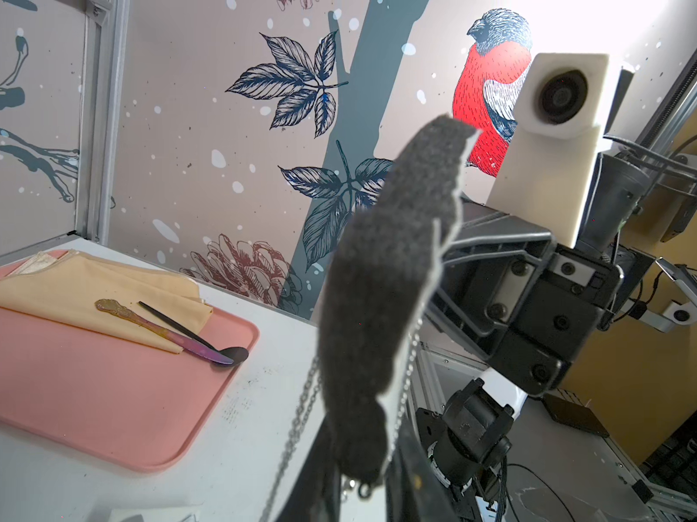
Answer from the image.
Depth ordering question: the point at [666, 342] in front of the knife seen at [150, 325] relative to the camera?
No
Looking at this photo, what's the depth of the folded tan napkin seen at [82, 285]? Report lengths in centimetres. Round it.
50 centimetres
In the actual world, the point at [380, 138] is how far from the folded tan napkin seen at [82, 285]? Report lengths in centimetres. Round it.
57 centimetres
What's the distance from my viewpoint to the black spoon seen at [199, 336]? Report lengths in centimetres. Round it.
51 centimetres
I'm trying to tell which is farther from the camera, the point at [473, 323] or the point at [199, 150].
The point at [199, 150]
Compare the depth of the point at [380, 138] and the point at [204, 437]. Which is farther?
The point at [380, 138]
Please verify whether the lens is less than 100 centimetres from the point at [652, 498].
Yes
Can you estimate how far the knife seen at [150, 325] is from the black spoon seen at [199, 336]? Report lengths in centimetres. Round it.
7 centimetres
